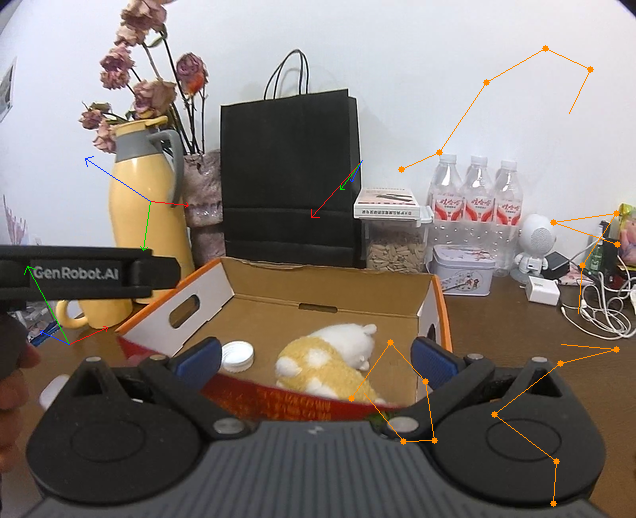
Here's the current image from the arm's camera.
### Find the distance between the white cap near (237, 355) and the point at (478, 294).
It's about 38.4 cm.

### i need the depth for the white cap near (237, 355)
About 31.6 cm.

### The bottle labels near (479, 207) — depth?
The depth is 46.6 cm.

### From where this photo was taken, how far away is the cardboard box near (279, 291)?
Around 44.4 cm.

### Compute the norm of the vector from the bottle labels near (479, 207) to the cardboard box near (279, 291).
Looks like 37.5 cm.

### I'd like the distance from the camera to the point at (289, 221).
Maybe 51.1 cm.

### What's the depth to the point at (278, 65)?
Depth: 50.2 cm.

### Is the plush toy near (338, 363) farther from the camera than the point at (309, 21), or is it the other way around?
It would be the point at (309, 21).

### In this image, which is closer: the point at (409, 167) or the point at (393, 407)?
The point at (393, 407), by the look of it.

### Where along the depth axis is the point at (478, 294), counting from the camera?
It's roughly 44.4 cm from the lens.

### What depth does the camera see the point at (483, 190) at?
Roughly 46.5 cm from the viewpoint.

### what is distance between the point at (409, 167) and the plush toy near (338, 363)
Just about 41.5 cm.

